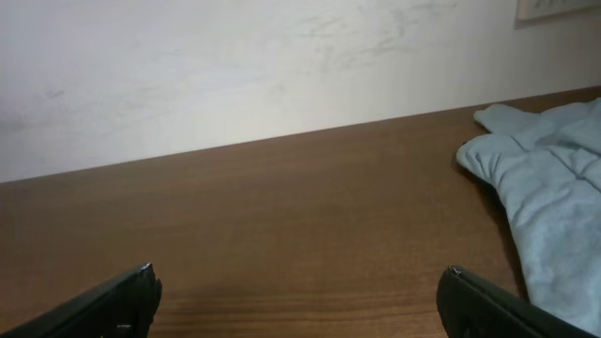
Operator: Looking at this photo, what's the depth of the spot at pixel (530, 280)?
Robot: I'd estimate 24.9 cm.
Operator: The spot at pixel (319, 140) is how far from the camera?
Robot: Its depth is about 58.2 cm.
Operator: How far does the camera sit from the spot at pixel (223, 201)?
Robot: It's about 46.3 cm away.
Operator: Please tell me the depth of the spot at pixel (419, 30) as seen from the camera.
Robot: It's roughly 52.4 cm from the lens.
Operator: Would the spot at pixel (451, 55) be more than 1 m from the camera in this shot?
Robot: No.
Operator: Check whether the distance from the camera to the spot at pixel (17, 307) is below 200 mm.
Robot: No.
